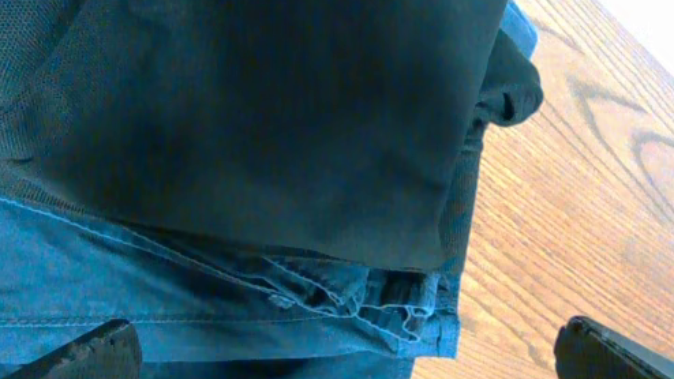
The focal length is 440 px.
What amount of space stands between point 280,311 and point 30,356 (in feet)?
0.326

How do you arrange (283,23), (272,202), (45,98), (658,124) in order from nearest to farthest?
(45,98)
(283,23)
(272,202)
(658,124)

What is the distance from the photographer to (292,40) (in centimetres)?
16.2

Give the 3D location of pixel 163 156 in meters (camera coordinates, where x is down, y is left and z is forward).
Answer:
(-0.012, 0.063, 0.162)

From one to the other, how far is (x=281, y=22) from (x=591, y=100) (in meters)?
0.375

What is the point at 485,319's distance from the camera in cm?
35.9

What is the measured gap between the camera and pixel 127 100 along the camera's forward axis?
150 mm

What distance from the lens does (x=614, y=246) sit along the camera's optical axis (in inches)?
16.71

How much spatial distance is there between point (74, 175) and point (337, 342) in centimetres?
13.8

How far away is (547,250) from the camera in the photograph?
0.389m

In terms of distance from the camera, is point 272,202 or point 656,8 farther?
point 656,8

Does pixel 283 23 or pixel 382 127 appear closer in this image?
pixel 283 23

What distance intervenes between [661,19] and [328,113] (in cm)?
41.9

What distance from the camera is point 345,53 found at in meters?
0.170

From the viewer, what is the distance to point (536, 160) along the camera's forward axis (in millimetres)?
389

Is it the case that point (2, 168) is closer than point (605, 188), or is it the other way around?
point (2, 168)

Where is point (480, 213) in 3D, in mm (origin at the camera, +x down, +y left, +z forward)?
(20, -119, 362)

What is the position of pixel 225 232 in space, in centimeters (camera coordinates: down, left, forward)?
(1.7, 4.5, 18.2)

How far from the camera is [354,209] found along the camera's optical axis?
18.9 centimetres

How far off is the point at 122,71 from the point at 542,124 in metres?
0.357

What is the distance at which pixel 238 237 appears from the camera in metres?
0.184

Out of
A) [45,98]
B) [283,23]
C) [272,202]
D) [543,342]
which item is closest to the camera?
[45,98]

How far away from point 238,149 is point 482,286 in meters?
0.264
